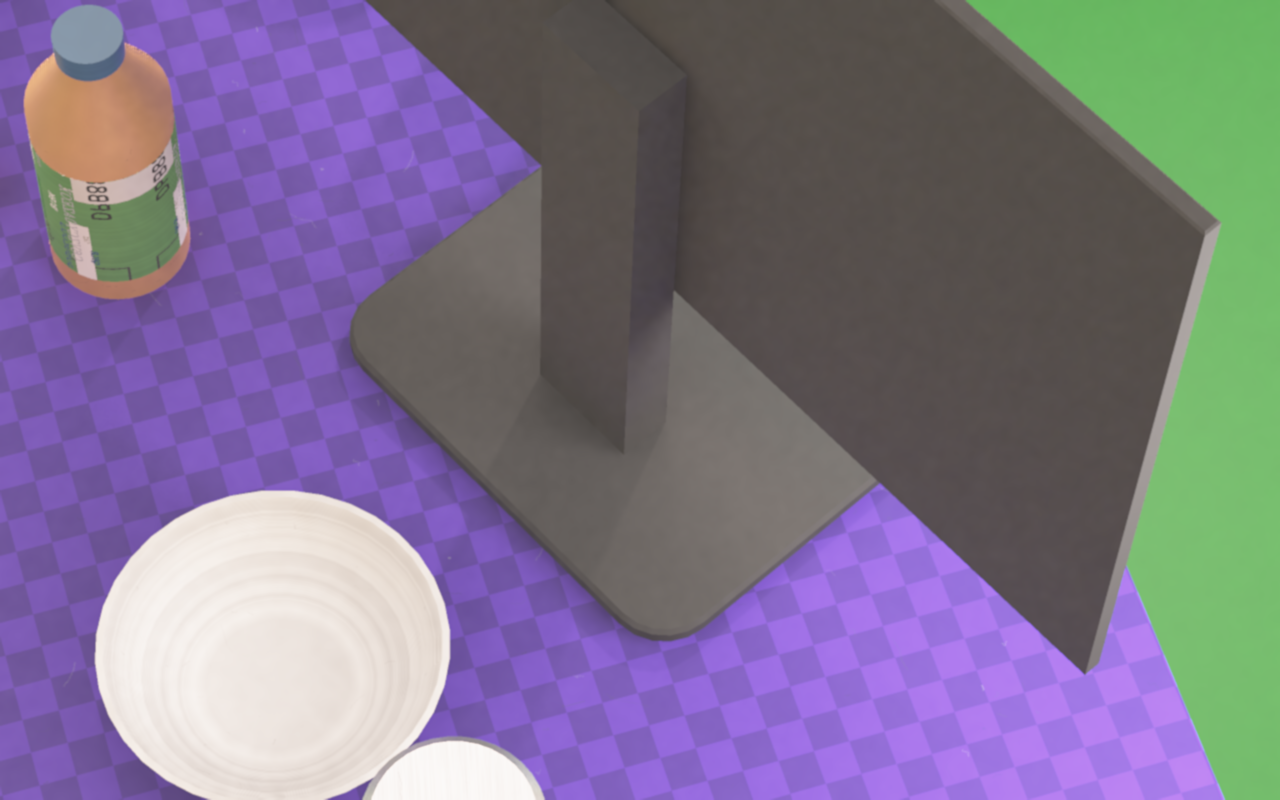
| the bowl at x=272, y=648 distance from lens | 6 ft. |
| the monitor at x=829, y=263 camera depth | 5 ft. |
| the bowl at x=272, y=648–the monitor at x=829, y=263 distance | 1 ft. |
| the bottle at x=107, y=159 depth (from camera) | 6 ft. |
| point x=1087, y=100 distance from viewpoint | 10 ft. |
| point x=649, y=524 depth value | 6 ft. |
